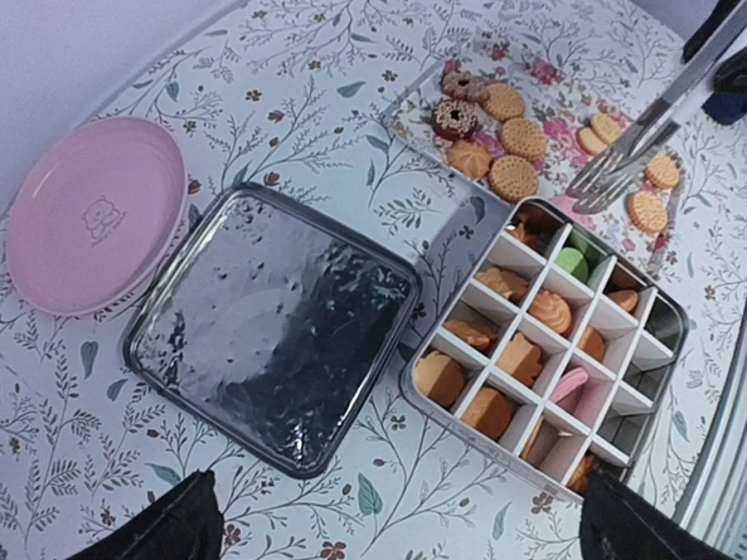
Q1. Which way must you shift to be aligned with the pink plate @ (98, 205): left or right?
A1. Left.

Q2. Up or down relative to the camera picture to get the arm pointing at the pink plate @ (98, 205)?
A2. Up.

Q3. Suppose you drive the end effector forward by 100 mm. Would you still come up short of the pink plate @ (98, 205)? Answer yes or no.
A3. Yes.

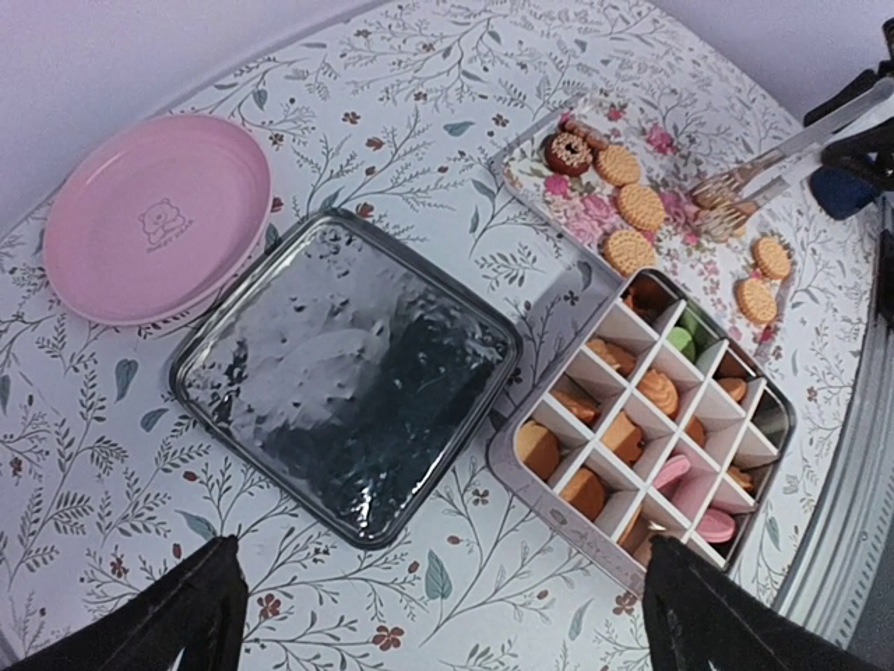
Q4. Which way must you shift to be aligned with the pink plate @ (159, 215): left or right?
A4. Left.

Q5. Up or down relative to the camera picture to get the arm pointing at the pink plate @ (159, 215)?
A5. Up.

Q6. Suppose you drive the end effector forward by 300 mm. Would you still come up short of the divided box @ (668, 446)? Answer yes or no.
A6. No.

